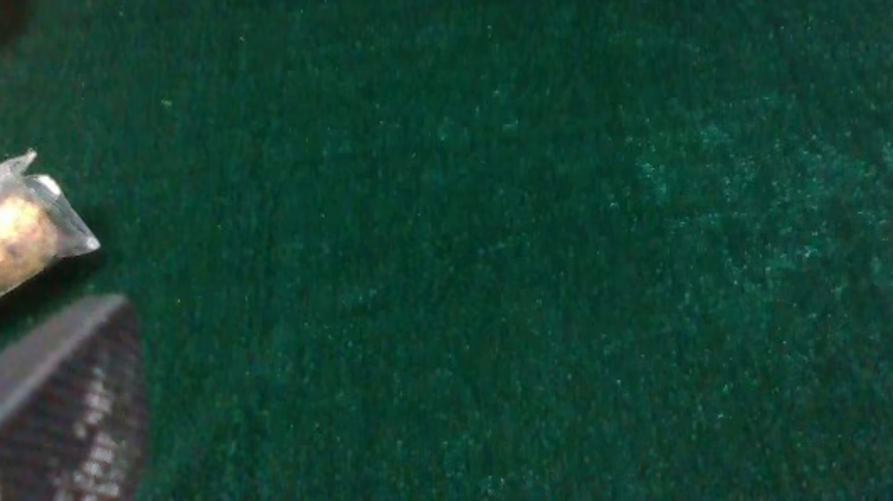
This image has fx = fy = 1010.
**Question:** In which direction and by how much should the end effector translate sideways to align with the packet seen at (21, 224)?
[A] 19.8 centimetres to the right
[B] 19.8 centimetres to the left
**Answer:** B

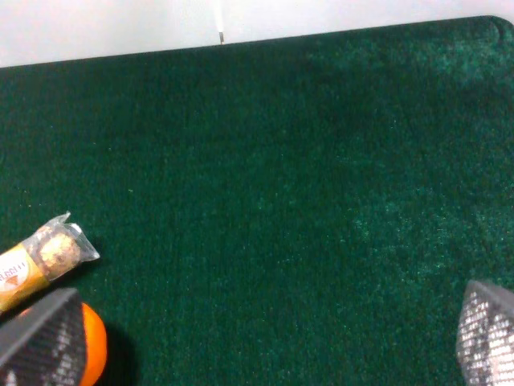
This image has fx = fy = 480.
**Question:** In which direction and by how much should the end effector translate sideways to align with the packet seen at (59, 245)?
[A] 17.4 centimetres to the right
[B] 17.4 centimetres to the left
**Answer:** B

